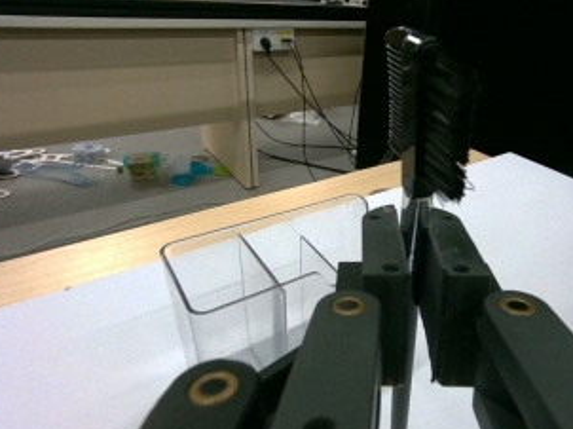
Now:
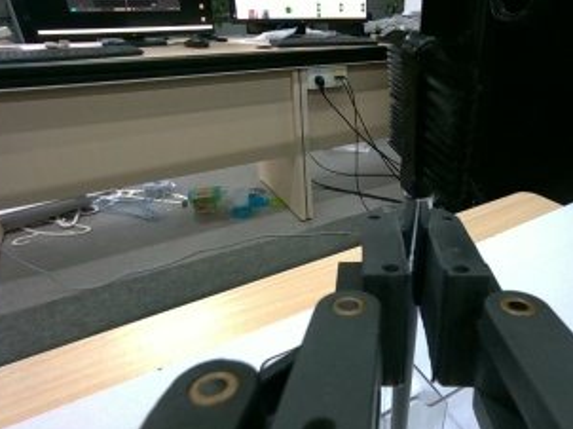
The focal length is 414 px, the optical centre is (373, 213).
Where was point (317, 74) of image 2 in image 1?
[263, 36]
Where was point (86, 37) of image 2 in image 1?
out of view
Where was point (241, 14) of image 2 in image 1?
out of view
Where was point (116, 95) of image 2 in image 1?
[35, 42]
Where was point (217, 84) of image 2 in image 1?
[153, 38]
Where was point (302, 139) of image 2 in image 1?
[247, 104]
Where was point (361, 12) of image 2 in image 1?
out of view
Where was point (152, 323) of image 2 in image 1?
[64, 253]
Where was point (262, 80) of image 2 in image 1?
[204, 38]
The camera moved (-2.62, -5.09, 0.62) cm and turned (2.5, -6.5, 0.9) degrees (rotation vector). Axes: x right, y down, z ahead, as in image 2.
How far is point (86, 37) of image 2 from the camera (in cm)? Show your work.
In image 1: out of view, so can't triangulate
Depth by eye ~ 154.0 cm
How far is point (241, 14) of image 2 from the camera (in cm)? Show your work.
In image 1: out of view, so can't triangulate
Depth by eye ~ 168.7 cm
